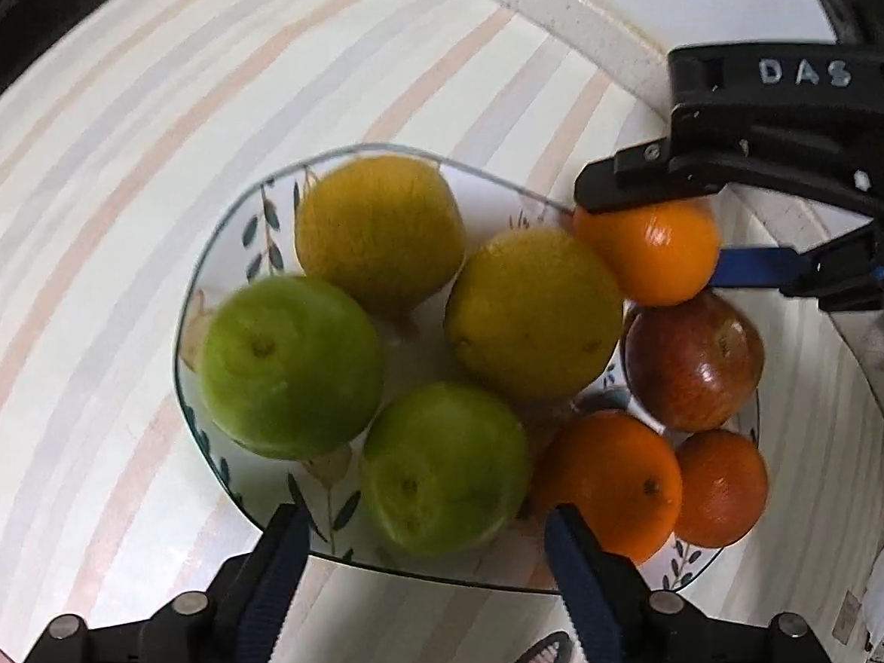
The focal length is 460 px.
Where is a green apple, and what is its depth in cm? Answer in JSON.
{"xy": [444, 474], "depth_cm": 12.2}
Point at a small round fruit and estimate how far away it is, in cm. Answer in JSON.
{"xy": [293, 355], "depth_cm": 11.1}
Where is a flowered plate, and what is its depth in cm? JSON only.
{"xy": [252, 242], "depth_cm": 15.5}
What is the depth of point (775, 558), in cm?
24.3
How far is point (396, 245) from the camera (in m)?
0.131
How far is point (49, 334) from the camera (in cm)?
14.7
